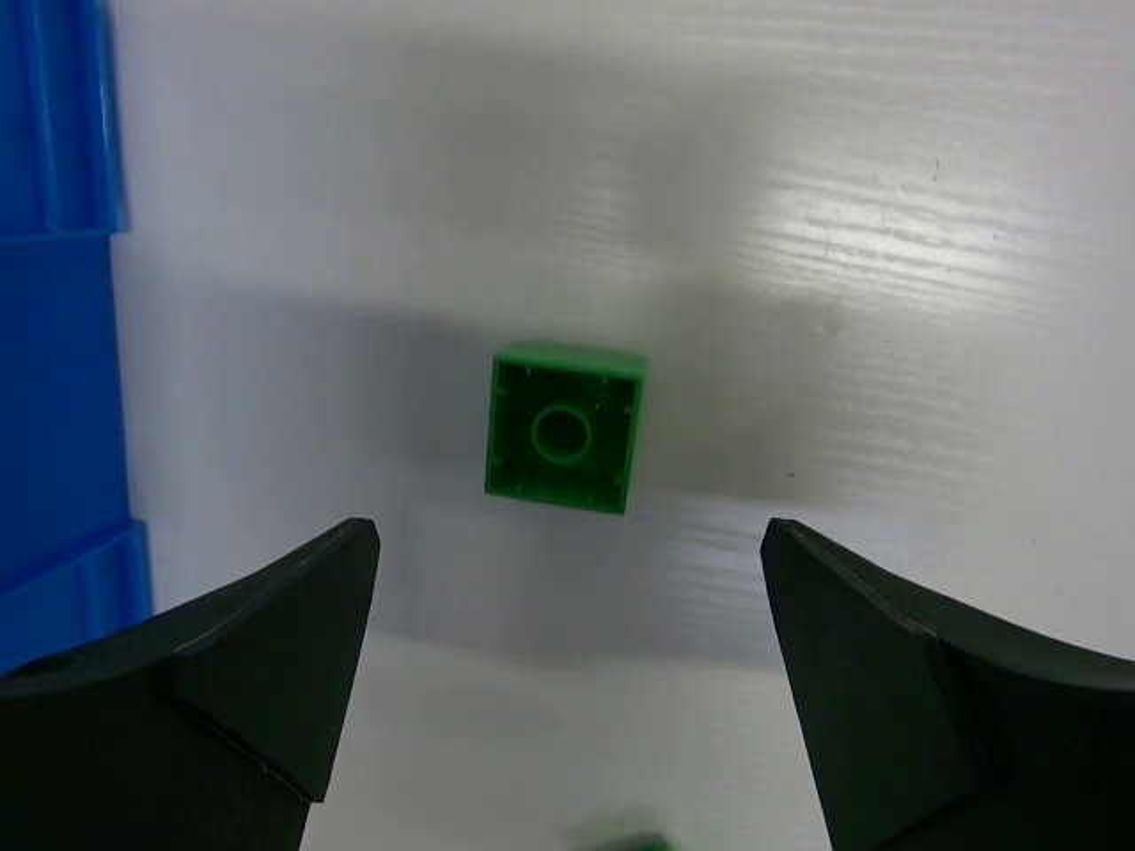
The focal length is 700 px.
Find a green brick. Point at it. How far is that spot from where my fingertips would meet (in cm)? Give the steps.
Where the fingertips would meet: pixel (567, 535), depth ~ 14.9 cm
Green brick: pixel (564, 399), depth ~ 14.7 cm
Forward = object depth - fingertip depth = 14.7 - 14.9 = -0.2 cm
Right of the fingertips ~ -0.1 cm
Down from the fingertips ~ -2.9 cm
Total distance = sqrt(forward**2 + right**2 + down**2) = sqrt((-0.2)**2 + (-0.1)**2 + (-2.9)**2) = 2.9 cm
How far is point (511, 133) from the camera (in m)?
0.151
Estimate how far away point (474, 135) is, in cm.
15.2
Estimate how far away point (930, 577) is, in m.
0.167
